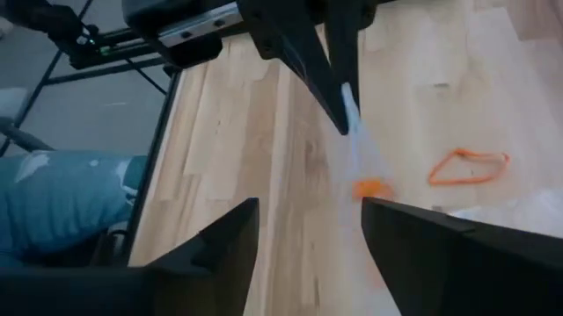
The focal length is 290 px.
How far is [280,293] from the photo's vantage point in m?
0.29

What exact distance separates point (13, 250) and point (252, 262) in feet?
2.64

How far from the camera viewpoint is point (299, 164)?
1.167 ft

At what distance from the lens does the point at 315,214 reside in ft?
1.06

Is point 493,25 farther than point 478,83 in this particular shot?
Yes

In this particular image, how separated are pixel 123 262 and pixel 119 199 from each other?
1.011 ft

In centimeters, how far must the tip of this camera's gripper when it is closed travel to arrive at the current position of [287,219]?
22.6

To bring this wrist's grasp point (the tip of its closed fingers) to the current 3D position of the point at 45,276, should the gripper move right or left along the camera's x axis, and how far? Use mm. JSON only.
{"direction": "left", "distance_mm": 39}

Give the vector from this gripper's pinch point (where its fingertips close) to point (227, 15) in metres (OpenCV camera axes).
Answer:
(-0.041, -0.098, 0.046)

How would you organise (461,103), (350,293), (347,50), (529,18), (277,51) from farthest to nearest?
(529,18) > (461,103) > (350,293) > (277,51) > (347,50)

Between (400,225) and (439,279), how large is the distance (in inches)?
0.75

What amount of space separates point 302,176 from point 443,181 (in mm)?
154

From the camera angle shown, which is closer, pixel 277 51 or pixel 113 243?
pixel 277 51

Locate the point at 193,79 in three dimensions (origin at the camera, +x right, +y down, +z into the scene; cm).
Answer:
(-15.3, -13.9, 48.7)

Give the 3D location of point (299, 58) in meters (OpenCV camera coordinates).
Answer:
(0.008, -0.049, 0.135)

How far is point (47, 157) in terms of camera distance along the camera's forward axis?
2.166ft

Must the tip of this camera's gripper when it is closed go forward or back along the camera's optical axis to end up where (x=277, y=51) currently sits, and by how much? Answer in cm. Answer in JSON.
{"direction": "forward", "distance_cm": 6.0}

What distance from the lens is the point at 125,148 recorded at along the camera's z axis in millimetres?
1502

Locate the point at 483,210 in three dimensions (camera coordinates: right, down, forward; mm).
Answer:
(196, 49, 276)

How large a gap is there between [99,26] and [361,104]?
589mm

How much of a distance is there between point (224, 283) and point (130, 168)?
0.66m

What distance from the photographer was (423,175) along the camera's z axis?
307 millimetres

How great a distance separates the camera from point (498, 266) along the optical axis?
48mm

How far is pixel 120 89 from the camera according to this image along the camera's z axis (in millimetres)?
1736

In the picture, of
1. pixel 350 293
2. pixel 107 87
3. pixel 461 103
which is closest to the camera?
pixel 350 293

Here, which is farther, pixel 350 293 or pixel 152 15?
pixel 350 293

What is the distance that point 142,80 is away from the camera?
5.627 feet
